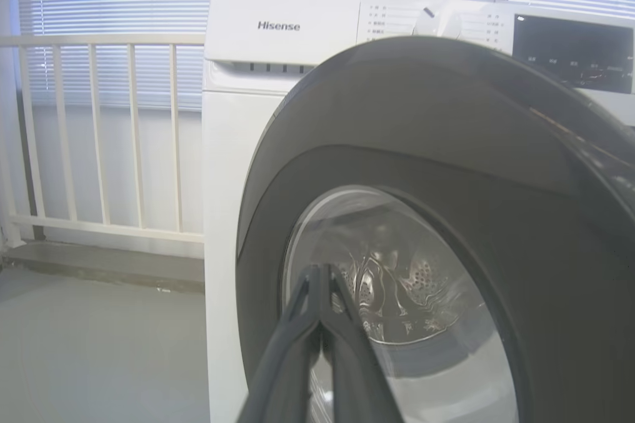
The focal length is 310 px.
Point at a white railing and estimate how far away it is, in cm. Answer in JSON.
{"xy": [19, 42], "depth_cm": 103.7}
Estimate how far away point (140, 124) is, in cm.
112.4
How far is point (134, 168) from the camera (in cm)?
117.2
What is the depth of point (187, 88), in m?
1.040
